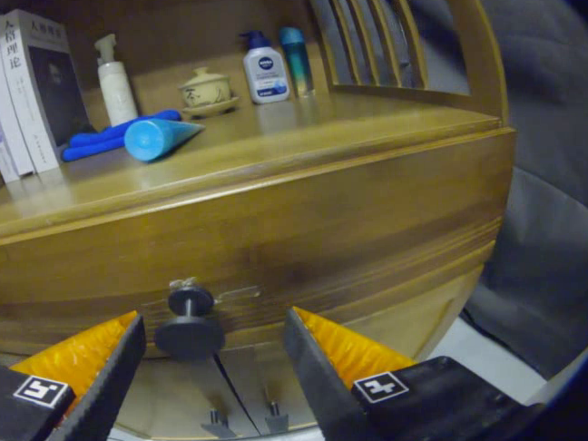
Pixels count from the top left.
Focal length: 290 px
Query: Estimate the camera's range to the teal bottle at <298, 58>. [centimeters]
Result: 40.5
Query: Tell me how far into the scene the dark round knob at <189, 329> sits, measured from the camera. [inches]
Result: 4.9
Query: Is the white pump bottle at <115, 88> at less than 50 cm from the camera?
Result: Yes
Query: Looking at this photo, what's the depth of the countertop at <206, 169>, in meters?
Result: 0.149
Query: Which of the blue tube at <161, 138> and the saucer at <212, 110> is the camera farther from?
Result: saucer
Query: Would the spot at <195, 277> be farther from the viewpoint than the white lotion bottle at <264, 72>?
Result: No
